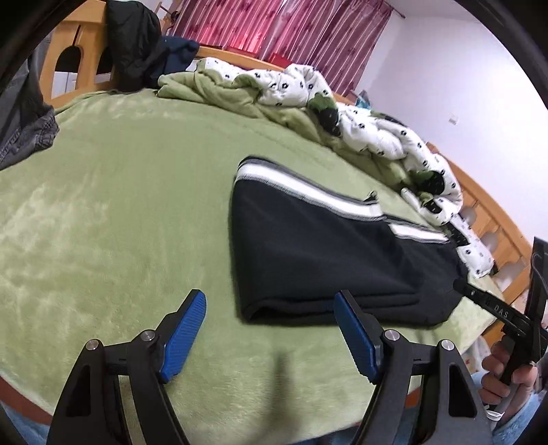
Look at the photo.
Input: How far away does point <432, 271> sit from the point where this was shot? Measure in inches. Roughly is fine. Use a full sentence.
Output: Point <432, 271> appears at a camera distance of 14 inches.
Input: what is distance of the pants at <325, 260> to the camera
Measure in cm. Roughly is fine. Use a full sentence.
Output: From the lens, the pants at <325, 260> is about 22 centimeters away.
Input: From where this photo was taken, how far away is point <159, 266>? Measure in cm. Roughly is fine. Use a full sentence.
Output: Point <159, 266> sits 16 centimeters from the camera.
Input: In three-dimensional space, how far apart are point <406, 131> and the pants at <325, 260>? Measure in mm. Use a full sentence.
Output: As the crow flies, point <406, 131> to the pants at <325, 260> is 824 millimeters.
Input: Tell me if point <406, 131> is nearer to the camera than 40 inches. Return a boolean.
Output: true
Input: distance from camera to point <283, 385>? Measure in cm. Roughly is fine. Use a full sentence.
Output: The range from the camera to point <283, 385> is 13 centimeters.
